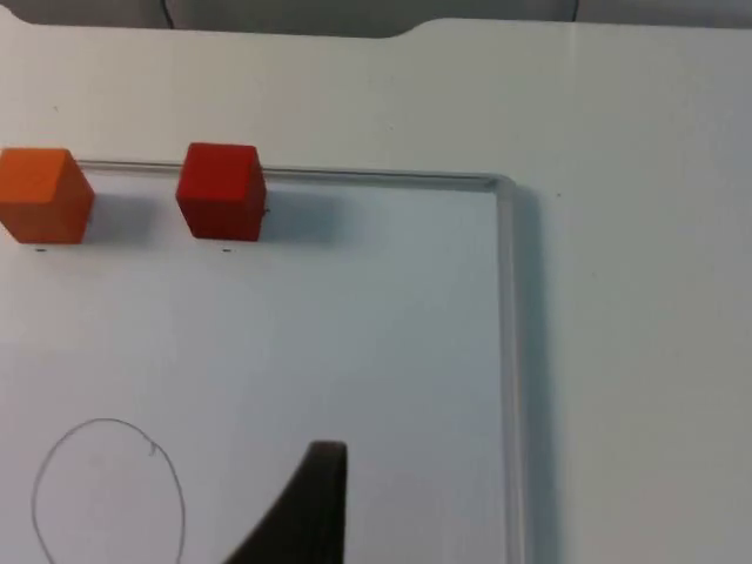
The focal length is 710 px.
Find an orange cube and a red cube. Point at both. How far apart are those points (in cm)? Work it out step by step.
Orange cube: at (45, 190), depth ≈ 49.9 cm
Red cube: at (220, 187), depth ≈ 49.0 cm
Gap in the image plane ≈ 12.2 cm
Depth gap = 49.9 - 49.0 = 0.9 cm
Straight-line distance = √(gap in the image plane² + depth gap²) = √(12.2² + 0.9²) = 12.2 cm
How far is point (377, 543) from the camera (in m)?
0.428
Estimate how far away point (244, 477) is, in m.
0.449
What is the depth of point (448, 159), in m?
0.568
